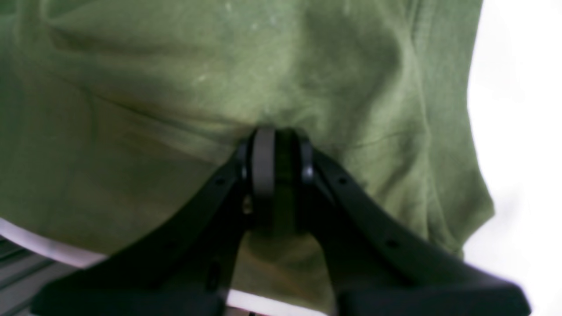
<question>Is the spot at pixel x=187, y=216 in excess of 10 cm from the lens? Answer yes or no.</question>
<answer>No</answer>
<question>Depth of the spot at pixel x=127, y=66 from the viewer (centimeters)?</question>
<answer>Somewhere near 11.2 cm.</answer>
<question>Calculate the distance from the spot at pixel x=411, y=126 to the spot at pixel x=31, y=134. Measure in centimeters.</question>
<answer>About 18.5 cm, straight-line.</answer>
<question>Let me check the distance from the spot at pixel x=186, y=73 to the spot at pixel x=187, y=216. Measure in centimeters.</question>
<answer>It's about 7.3 cm.</answer>
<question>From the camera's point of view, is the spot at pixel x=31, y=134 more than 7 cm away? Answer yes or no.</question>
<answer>Yes</answer>
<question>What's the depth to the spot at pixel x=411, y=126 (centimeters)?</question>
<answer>12.0 cm, roughly.</answer>
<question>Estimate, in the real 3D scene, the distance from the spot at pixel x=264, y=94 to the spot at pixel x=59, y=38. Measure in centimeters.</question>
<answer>Straight line: 9.8 cm.</answer>
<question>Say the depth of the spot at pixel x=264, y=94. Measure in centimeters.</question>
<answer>Somewhere near 11.7 cm.</answer>
